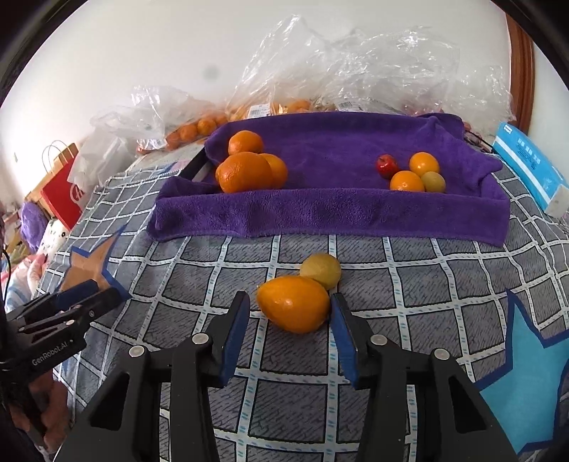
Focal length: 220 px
> Exceeds 0.69 inches in width: the oval orange fruit at [295, 302]?
yep
> Could you check which is nearer to the camera, the oval orange fruit at [295, 302] or the purple towel at [334, 191]?
Measured from the camera, the closer of the oval orange fruit at [295, 302] and the purple towel at [334, 191] is the oval orange fruit.
